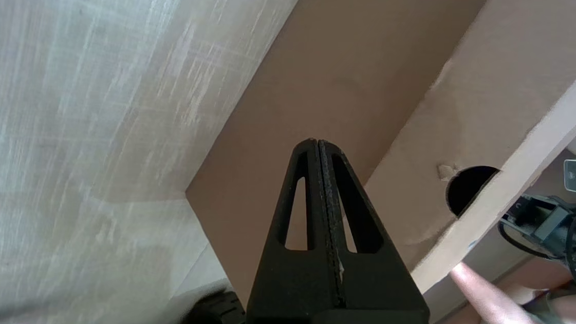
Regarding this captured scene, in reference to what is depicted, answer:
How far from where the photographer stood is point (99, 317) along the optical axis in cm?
34.0

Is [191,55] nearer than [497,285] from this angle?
Yes

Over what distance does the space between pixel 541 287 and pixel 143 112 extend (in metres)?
1.204

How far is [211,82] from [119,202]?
11.2 cm

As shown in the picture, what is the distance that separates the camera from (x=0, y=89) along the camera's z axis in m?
0.147

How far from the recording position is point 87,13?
0.146 m

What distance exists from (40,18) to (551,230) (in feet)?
1.701

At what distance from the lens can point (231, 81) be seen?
0.735 ft

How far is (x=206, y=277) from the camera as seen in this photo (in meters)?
0.432

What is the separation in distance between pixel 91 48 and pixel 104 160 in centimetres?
7.6

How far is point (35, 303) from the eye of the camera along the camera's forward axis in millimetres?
265

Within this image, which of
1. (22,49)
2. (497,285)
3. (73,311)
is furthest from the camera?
(497,285)

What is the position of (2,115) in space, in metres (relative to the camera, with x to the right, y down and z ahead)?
(-0.133, -0.022, 0.155)

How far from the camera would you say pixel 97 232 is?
251 mm

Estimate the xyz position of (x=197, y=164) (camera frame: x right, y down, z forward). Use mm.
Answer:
(-72, 2, 264)

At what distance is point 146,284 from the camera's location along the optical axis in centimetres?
35.2

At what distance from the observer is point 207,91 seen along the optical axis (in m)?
0.218

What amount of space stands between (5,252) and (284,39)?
226mm

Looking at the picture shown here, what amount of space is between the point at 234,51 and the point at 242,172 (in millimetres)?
81

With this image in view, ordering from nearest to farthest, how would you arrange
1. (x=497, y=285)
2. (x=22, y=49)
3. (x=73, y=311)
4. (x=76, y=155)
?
(x=22, y=49)
(x=76, y=155)
(x=73, y=311)
(x=497, y=285)

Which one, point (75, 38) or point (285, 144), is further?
point (285, 144)

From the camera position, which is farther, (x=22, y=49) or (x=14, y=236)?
(x=14, y=236)

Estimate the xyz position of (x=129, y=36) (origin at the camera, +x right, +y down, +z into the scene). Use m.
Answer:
(-0.078, -0.062, 0.164)
